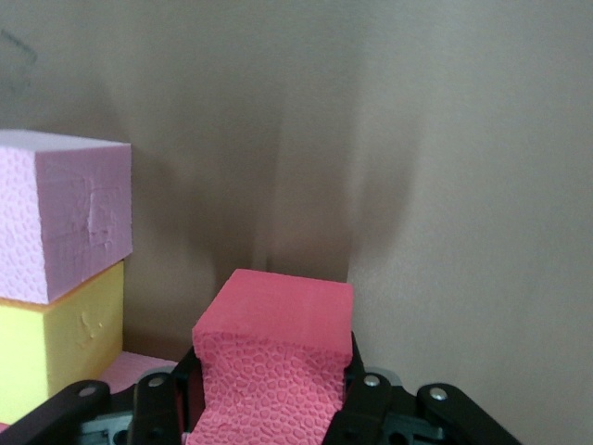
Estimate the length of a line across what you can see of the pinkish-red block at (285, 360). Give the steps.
Physical span ≈ 5.4 cm
Edge pixels: (198, 356), (348, 363)
Apparent span = √((348 - 198)² + (363 - 356)²) = 150 px
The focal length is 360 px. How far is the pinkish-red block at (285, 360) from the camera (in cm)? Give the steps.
Depth = focal length · physical span / apparent span = 360 · 5.4 / 150 = 13.0 cm
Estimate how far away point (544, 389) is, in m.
0.197
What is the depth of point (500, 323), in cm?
18.9
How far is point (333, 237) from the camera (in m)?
0.186
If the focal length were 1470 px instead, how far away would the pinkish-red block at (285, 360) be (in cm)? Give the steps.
Depth = focal length · physical span / apparent span = 1470 · 5.4 / 150 = 52.9 cm
